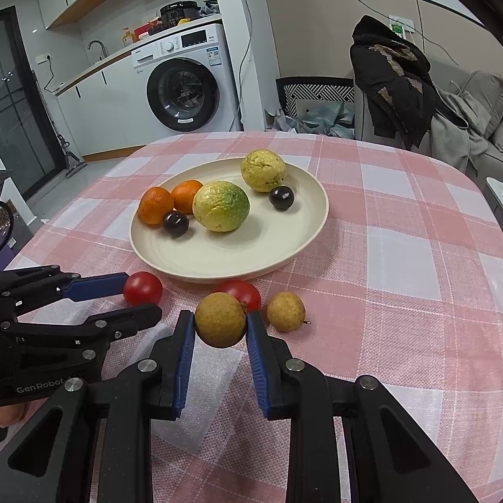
Compared to the orange @ (157, 201), is the cream plate @ (271, 237) more to the left or to the right in this photo?

right

To place the orange @ (157, 201) at the wrinkled yellow-green fruit @ (262, 167), which direction across the image would it travel, left or right?

right

Can you confirm whether the orange @ (157, 201) is narrower than 1 inch?

no

